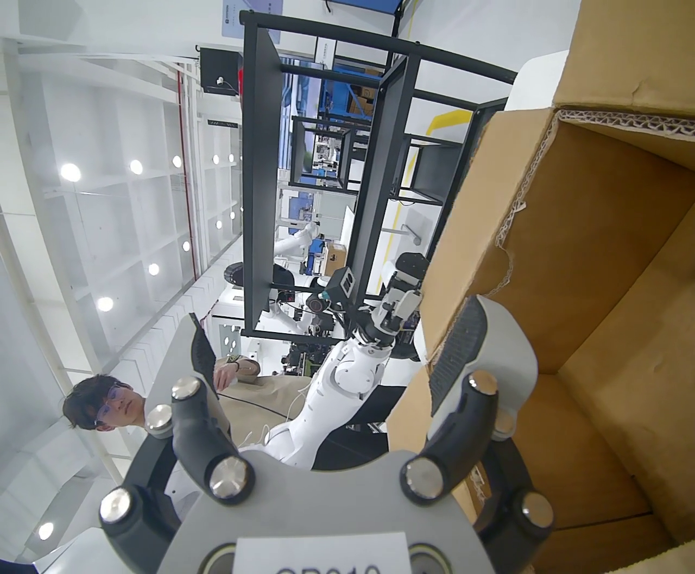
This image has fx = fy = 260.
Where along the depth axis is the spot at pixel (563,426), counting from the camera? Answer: 22.9 centimeters.
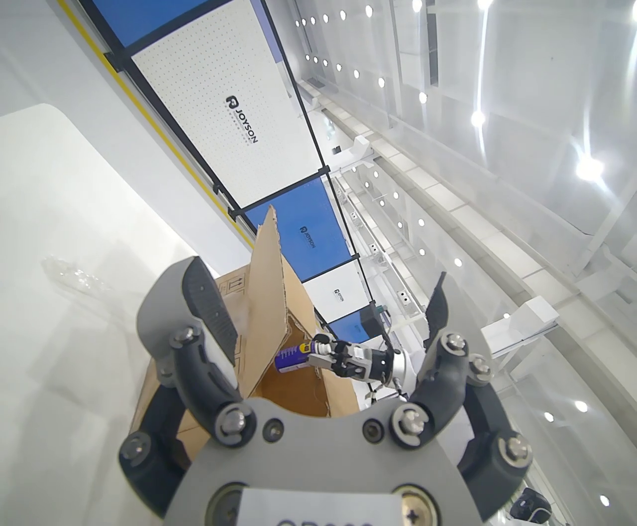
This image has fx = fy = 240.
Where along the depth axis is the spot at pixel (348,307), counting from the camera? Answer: 445.9 centimeters.
